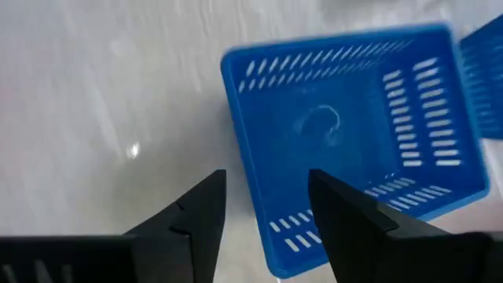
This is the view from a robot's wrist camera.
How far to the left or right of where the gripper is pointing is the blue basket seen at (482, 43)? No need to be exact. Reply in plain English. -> Should be 171 millimetres to the right.
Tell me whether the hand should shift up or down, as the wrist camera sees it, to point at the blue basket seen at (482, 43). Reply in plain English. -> In the picture, up.
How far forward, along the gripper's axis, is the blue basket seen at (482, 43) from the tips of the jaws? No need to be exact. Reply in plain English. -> That'd be 116 millimetres.
